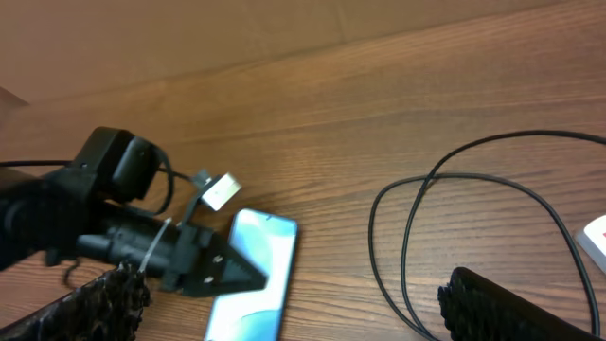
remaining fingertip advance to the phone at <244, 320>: 6 inches
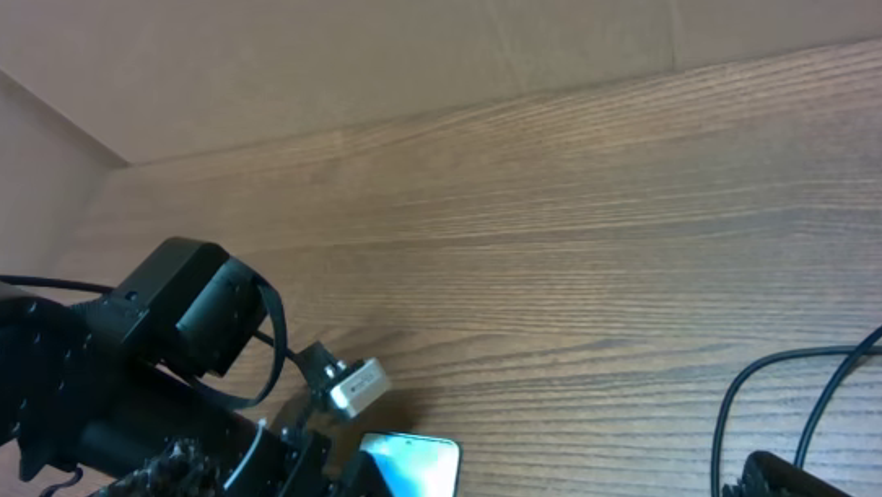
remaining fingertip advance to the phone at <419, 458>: 9 inches
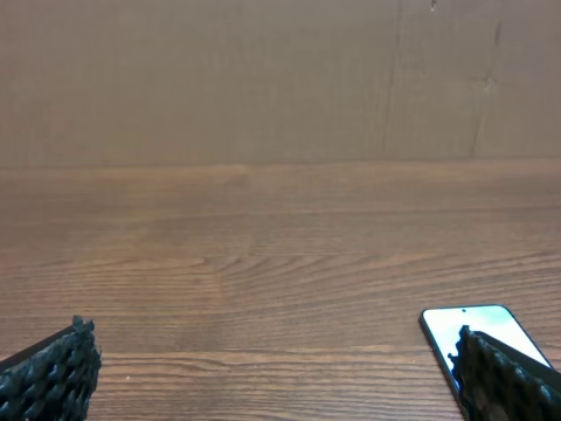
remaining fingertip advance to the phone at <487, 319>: 7 inches
